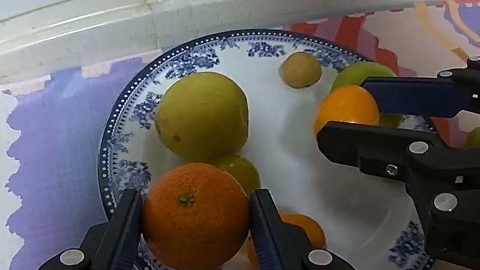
Compute the depth of the little green fruit @ (203, 113) in camera coordinates. Tell me briefly.
15.2 cm or so.

What distance is there between the small orange fruit @ (194, 214) and the little green fruit @ (203, 113)? Tell me briefly.
Somewhere around 6.2 cm.

Not the length, the width: how wide is the small orange fruit @ (194, 214)? Tell me briefly.
Around 3.7 cm, I'd say.

What distance is the small orange fruit @ (194, 214) from the camera at? Answer in a sentence.
The small orange fruit @ (194, 214) sits about 9.9 cm away.

